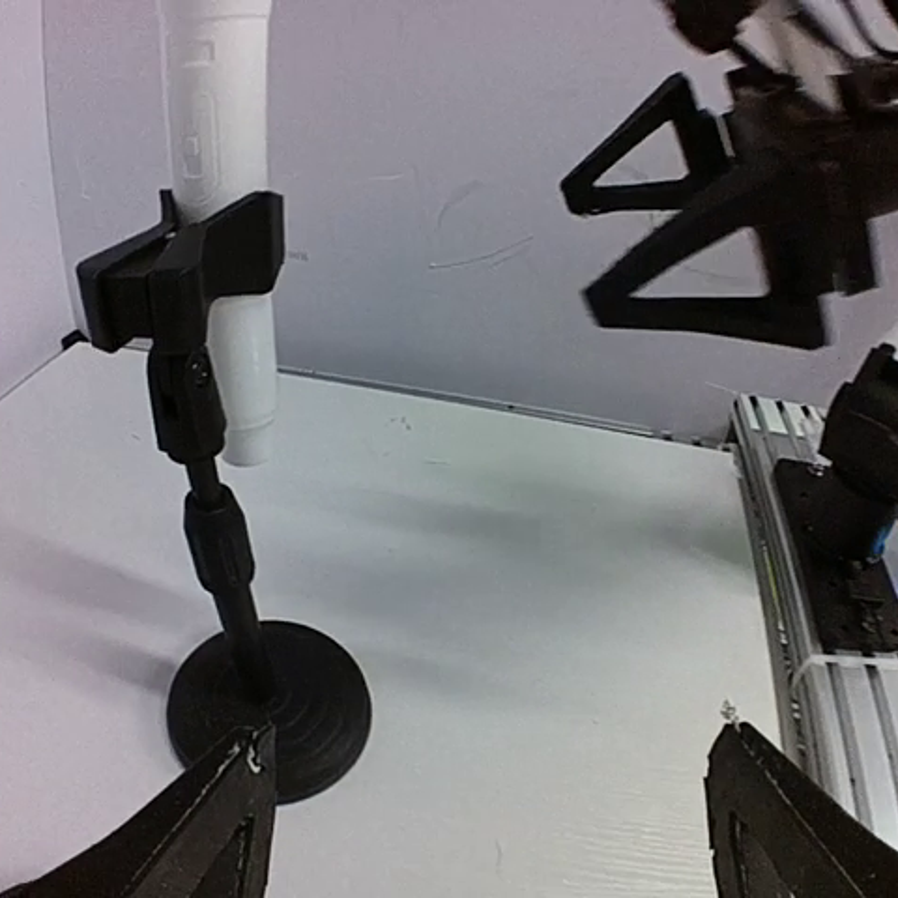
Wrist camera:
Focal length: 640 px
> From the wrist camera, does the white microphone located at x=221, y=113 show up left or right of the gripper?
Left for the white microphone located at x=221, y=113.
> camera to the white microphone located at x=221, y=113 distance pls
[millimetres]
167 mm.
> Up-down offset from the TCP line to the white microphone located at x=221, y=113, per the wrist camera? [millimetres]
Jog 107 mm up.
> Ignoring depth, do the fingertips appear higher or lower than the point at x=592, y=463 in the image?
In the image, the fingertips appear lower than the point at x=592, y=463.
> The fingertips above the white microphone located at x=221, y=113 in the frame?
No.
